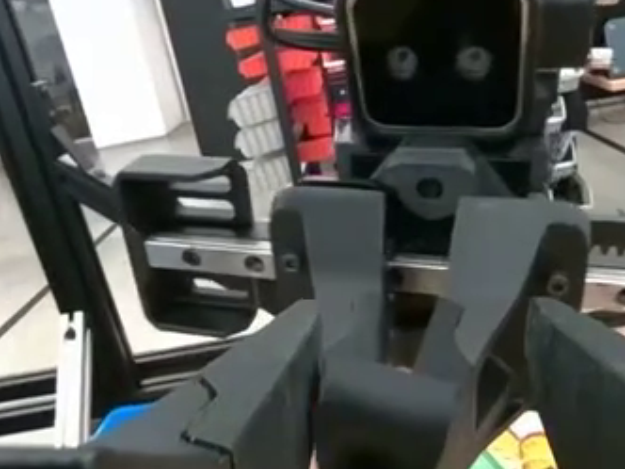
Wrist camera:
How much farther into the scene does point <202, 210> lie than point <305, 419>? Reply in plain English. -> Point <202, 210> sits 10.0 cm further back.
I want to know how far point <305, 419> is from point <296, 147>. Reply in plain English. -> It's about 249.4 cm.
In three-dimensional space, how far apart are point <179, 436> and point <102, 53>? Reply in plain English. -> Around 529.4 cm, point to point.
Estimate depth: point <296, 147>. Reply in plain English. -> Its depth is about 255.3 cm.
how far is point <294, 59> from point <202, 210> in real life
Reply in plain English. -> ~230.2 cm
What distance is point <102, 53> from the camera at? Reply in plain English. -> That's 489.3 cm.
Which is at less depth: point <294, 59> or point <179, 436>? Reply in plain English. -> I'd say point <179, 436>.
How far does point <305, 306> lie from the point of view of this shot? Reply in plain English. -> Roughly 10.2 cm from the viewpoint.
